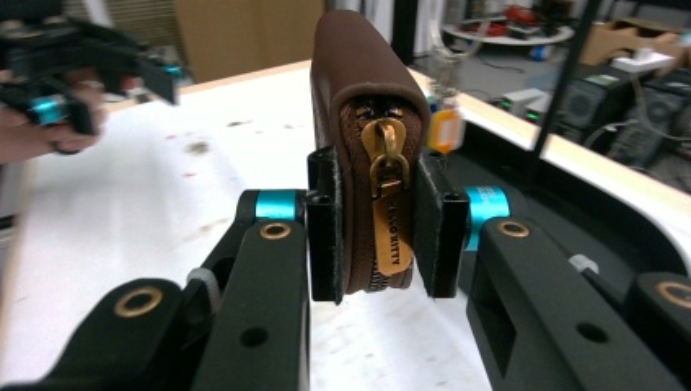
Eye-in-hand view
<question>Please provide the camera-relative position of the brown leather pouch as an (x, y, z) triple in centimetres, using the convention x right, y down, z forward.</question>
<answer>(0.7, -2.4, 9.7)</answer>
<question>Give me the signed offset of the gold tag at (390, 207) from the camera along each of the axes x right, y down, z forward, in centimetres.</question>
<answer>(1.3, 0.4, 10.1)</answer>
